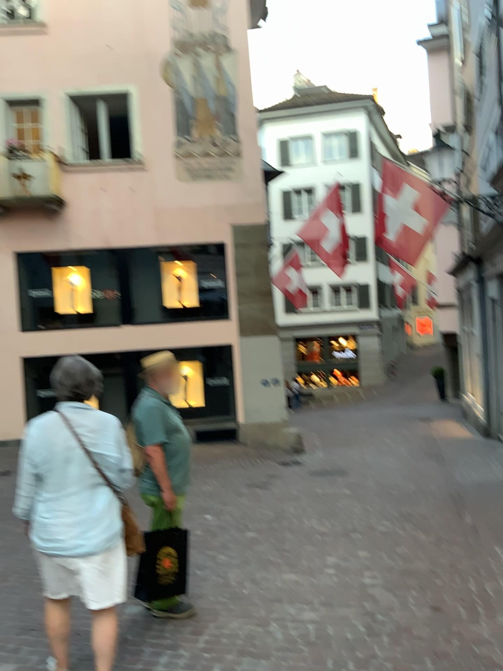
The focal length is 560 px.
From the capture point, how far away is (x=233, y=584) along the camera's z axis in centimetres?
428

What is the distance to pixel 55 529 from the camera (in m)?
2.58

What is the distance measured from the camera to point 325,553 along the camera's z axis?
4.92 meters

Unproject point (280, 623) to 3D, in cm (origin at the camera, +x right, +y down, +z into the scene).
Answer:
(19, 189, 358)

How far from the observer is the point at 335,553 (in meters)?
4.92

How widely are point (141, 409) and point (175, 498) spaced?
0.63 meters

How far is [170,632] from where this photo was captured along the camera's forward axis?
3479 millimetres

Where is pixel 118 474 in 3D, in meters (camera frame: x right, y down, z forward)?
(-0.64, 0.70, 2.69)

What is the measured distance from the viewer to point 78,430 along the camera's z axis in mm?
2625

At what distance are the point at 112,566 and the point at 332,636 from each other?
156 cm

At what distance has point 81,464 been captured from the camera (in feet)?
8.50

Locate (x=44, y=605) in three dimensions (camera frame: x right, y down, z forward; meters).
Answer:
(-1.03, 1.39, 2.81)

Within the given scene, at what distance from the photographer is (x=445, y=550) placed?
16.1 ft

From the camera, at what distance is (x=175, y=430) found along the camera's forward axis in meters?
3.76
